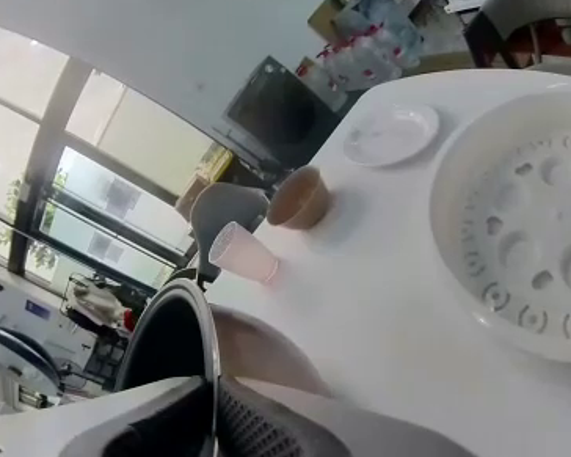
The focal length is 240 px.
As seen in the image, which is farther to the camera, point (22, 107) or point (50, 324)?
point (50, 324)

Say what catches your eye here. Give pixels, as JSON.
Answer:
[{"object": "small white plate", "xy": [391, 134]}, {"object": "pot", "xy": [160, 341]}, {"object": "white steamer tray", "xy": [560, 239]}]

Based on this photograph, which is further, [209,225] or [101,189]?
[101,189]

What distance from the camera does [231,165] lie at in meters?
2.910

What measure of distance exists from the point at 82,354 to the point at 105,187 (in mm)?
4016

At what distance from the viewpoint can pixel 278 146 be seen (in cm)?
237.1

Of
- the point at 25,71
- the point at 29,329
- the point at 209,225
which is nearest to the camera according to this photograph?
the point at 209,225

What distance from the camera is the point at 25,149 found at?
88.44 inches

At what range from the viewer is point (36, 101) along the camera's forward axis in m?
2.115

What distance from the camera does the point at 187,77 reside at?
2632 millimetres

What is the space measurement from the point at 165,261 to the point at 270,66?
336.2 cm

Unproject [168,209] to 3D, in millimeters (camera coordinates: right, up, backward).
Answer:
(-1826, 341, -3507)

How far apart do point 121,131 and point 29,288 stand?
3697 mm

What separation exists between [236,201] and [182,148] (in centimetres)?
258.4

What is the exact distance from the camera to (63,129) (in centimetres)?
242.5

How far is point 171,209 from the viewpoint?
3532mm

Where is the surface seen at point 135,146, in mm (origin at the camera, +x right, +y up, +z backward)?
(-2089, 1276, -2983)

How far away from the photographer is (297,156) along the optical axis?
246.2 centimetres
